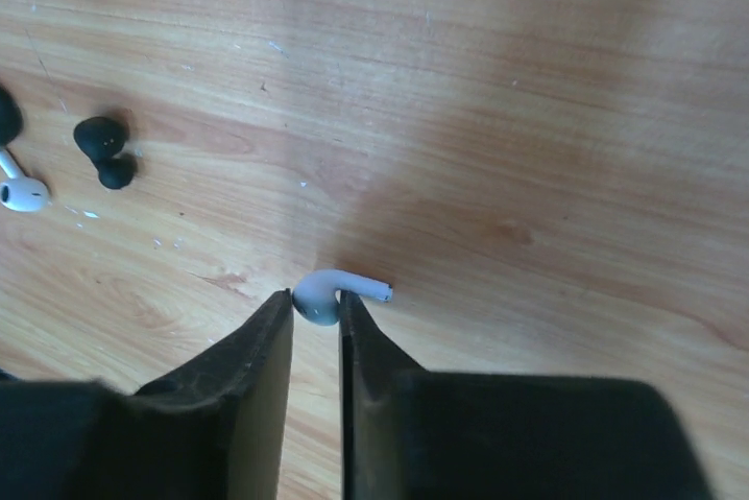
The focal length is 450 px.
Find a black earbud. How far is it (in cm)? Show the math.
Location: (100, 134)
Opposite edges: (90, 118), (130, 181)
Span in the image = √((130 − 90)² + (181 − 118)²) = 75 px
Actual span ≈ 2.5 cm
Distance from the camera = focal length × actual span ÷ span in the image = 450 × 2.5 ÷ 75 = 15.0 cm
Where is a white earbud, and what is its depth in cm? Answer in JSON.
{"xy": [24, 194], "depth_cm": 19.6}
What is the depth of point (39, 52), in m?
0.161
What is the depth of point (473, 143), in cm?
11.2
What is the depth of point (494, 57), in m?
0.100
